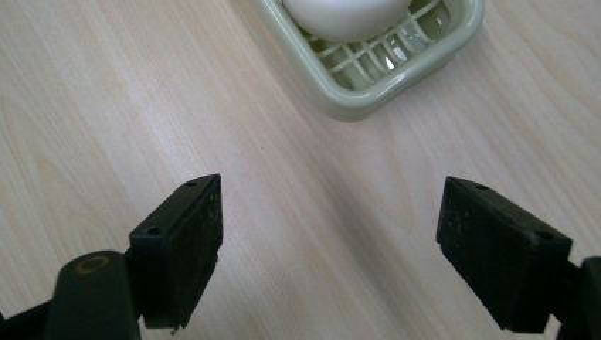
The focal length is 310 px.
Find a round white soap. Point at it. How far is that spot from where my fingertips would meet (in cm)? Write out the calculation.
Where the fingertips would meet: pixel (324, 187), depth ≈ 11.2 cm
Round white soap: pixel (340, 20), depth ≈ 12.7 cm
Forward = object depth - fingertip depth = 12.7 - 11.2 = 1.5 cm
Right of the fingertips ≈ 0.8 cm
Down from the fingertips ≈ -6.8 cm
Total distance = √(forward² + right² + down²) = √(1.5² + 0.8² + (-6.8)²) = 7.0 cm
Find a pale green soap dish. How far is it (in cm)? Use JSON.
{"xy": [357, 72], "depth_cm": 16.1}
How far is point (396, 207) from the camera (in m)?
0.17
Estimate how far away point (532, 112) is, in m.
0.17
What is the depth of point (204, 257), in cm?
8.3
